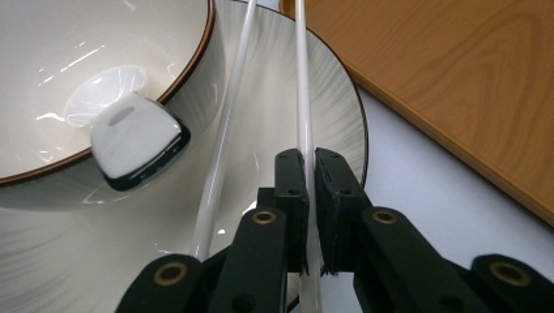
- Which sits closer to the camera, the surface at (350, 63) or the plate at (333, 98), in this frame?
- The plate at (333, 98) is nearer.
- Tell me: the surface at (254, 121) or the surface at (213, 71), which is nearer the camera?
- Closer: the surface at (213, 71)
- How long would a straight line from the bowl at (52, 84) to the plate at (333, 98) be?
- 13.0 centimetres or so.
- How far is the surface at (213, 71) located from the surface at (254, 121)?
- Close to 5.7 centimetres.
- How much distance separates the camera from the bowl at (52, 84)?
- Around 12.8 centimetres.
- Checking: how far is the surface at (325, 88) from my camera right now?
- Maybe 14.0 centimetres.
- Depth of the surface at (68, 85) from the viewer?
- Its depth is about 13.3 centimetres.
